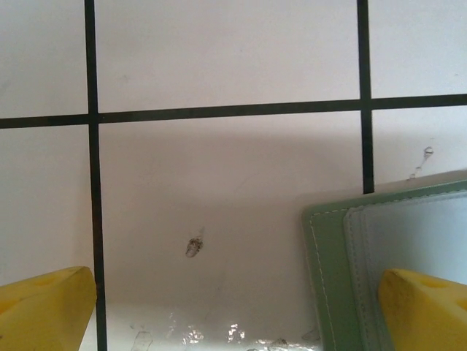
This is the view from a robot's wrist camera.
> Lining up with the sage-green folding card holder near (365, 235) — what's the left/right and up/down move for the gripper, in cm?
right by 4.5, then up by 0.9
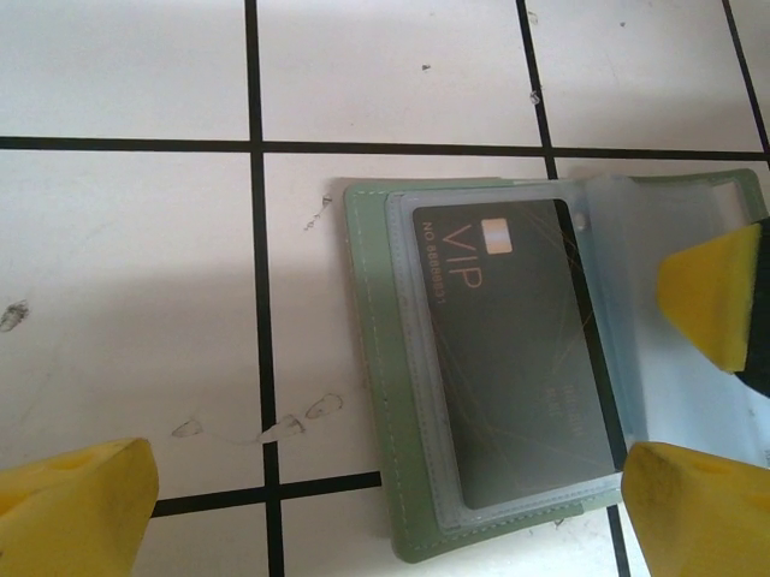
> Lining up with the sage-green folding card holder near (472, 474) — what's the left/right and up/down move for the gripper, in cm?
right by 2.3, then down by 3.1
